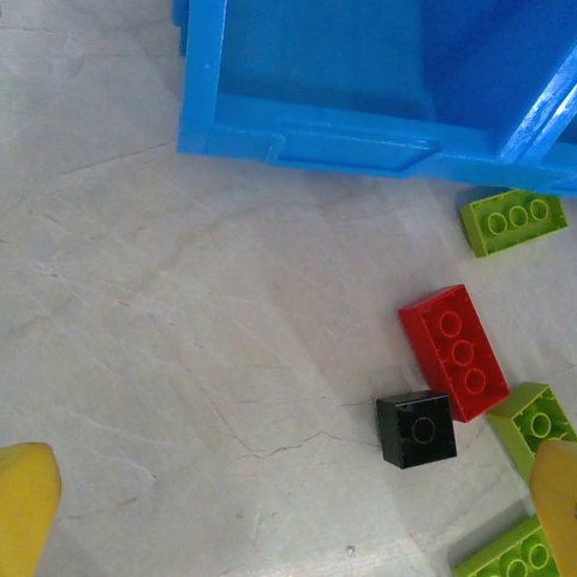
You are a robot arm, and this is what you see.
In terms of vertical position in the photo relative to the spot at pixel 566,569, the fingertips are further up.
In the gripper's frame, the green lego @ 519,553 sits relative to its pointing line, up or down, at 164 millimeters down.
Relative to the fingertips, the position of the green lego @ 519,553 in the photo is lower.
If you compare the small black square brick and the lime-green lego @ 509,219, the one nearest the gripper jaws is the small black square brick.
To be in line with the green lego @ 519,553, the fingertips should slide 122 millimeters right.
